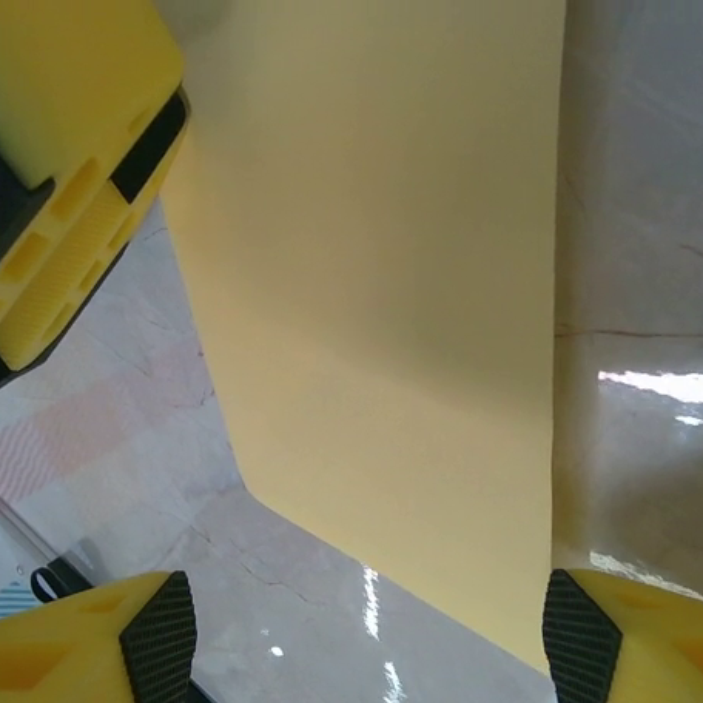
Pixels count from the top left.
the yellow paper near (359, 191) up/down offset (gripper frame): Up: 56 millimeters.
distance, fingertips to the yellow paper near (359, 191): 64 millimeters.
